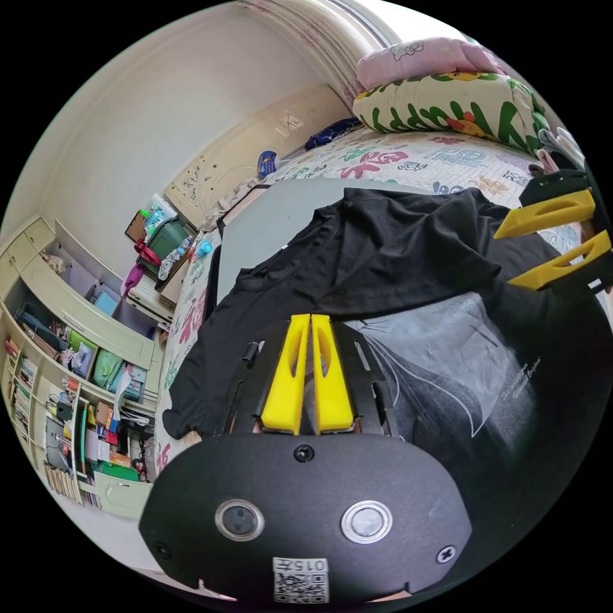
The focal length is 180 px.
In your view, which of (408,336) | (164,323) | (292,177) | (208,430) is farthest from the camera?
(164,323)

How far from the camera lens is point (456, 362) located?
14.3 centimetres

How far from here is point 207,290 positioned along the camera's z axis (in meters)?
0.649

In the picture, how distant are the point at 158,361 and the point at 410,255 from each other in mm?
3349

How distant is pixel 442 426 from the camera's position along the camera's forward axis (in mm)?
123

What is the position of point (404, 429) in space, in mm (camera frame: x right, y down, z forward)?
(95, 115, 141)

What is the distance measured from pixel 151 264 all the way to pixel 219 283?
6.633 ft

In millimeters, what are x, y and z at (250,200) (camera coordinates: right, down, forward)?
(-481, -944, 1279)

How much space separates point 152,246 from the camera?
1.540m

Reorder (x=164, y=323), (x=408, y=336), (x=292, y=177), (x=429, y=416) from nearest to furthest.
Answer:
(x=429, y=416) → (x=408, y=336) → (x=292, y=177) → (x=164, y=323)

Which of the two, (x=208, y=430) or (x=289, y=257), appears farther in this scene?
(x=289, y=257)

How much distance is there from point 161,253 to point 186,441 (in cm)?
220.1

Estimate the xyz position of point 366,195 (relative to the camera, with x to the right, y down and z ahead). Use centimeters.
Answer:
(12.9, -26.3, 33.7)

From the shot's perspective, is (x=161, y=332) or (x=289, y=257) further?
(x=161, y=332)

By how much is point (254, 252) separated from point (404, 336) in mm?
525

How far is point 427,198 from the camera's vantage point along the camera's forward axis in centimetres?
25.3

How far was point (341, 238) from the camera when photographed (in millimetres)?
336

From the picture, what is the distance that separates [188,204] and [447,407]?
269.6 cm

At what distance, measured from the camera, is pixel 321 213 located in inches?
16.11

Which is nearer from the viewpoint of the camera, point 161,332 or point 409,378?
point 409,378

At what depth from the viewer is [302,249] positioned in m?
0.387

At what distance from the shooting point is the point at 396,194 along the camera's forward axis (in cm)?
30.5

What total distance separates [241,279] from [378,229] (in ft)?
1.142
